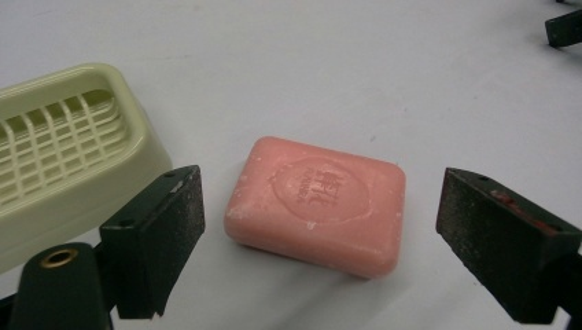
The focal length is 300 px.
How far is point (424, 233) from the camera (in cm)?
15.2
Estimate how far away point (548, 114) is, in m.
0.20
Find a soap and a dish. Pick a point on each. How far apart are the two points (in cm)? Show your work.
Soap: at (316, 205), depth ≈ 12.8 cm
Dish: at (65, 146), depth ≈ 15.9 cm
Gap across the image ≈ 13.6 cm
Depth gap = 15.9 - 12.8 = 3.1 cm
Distance = √(gap across the image² + depth gap²) = √(13.6² + 3.1²) = 13.9 cm
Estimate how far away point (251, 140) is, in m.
0.18
